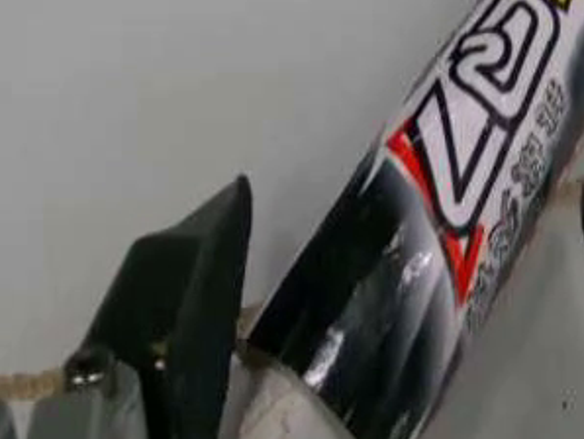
I want to know how far the spot at pixel 44,110 is from the camera. -> 15.2 cm
More than 24 cm between the camera and the spot at pixel 341,22? -> No
Please compute the straight-line distance between the spot at pixel 44,110 and the spot at pixel 71,226. -> 2.6 cm
Checking: how far is the spot at pixel 71,226 from my camera right now? -> 13.8 cm
which of the spot at pixel 10,363 and the spot at pixel 267,16 does the camera see from farther away -> The spot at pixel 267,16
